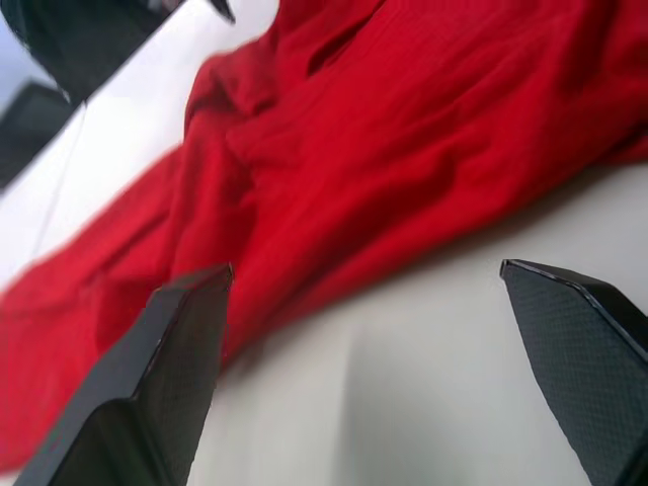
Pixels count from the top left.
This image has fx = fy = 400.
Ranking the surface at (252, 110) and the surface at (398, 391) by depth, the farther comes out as the surface at (252, 110).
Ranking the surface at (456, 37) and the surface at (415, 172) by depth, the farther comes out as the surface at (456, 37).
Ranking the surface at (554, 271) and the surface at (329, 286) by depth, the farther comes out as the surface at (329, 286).
